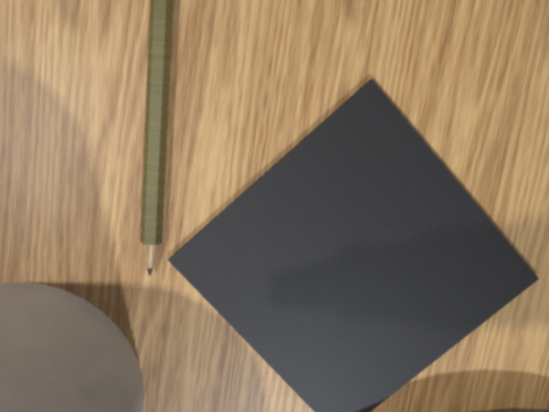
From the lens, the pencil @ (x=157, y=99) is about 19.9cm away.
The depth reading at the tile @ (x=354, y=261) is 21.8cm.
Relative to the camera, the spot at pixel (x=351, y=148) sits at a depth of 21.0cm.
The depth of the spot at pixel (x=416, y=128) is 21.2cm.
